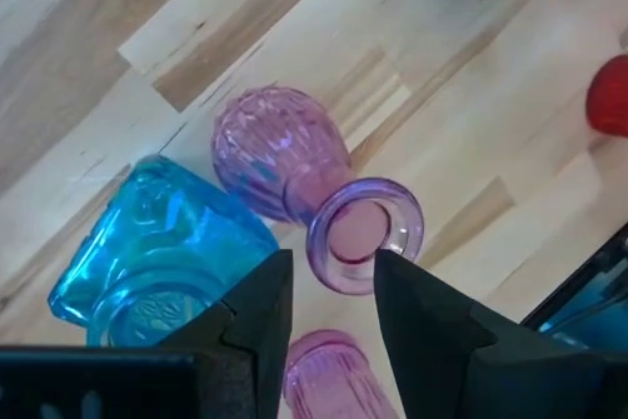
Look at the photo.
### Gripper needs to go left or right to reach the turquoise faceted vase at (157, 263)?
left

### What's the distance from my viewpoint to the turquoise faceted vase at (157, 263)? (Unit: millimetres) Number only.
135

